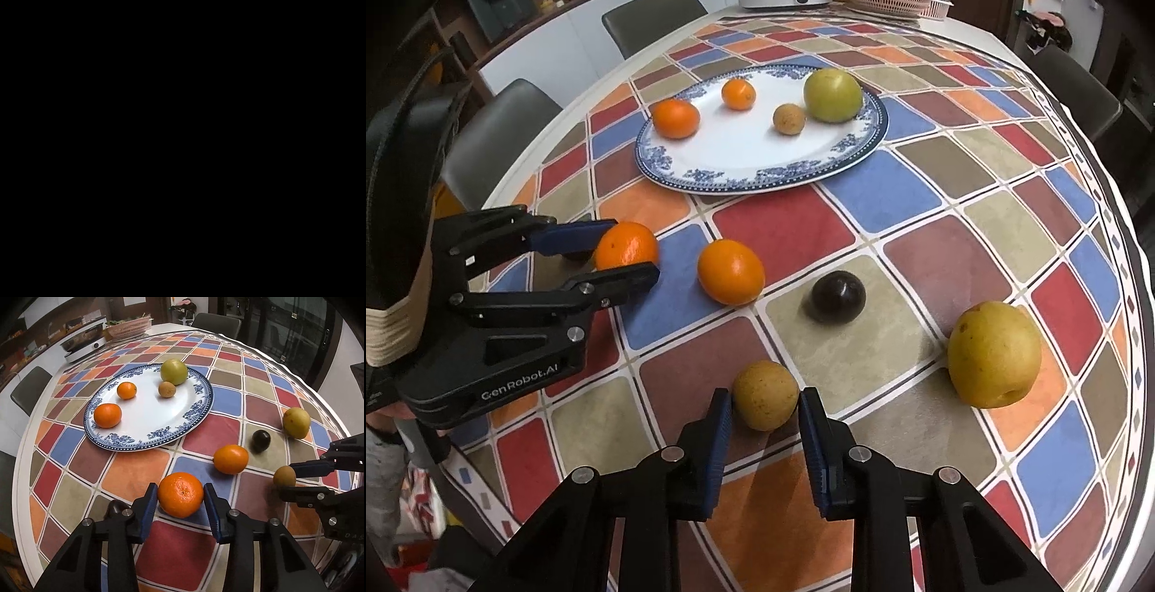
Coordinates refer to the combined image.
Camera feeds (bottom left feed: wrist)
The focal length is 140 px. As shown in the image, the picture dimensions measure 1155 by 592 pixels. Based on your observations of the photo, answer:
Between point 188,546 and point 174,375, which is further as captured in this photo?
point 174,375

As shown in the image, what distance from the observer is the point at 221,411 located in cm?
19.4

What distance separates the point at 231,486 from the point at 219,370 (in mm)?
250

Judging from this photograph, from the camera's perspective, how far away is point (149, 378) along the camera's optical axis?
0.801 feet

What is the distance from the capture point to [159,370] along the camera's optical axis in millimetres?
251

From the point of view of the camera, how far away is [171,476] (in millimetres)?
115

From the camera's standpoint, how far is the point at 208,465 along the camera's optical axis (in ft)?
0.503

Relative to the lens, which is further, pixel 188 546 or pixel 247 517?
pixel 188 546

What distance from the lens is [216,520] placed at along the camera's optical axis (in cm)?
7.3

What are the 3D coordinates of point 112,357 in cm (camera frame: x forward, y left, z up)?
(36.4, 23.6, 32.7)

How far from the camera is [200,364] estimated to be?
280mm

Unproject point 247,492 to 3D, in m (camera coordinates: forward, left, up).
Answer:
(0.134, -0.073, -0.045)

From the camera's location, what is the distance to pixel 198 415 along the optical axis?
174 mm

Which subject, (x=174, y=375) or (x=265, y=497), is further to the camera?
(x=174, y=375)

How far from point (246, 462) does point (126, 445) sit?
134 mm

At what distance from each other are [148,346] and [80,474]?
468 millimetres

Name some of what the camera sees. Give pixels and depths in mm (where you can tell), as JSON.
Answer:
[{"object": "blue-rimmed white plate", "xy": [155, 410], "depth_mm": 196}, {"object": "pink basket", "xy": [130, 326]}, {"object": "large orange", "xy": [180, 494], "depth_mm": 104}, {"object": "dark fruit", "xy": [116, 507], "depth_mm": 112}, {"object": "dark plum", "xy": [261, 440], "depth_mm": 145}, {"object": "yellow fruit", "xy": [296, 423], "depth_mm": 142}]

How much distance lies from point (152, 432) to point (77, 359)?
700mm
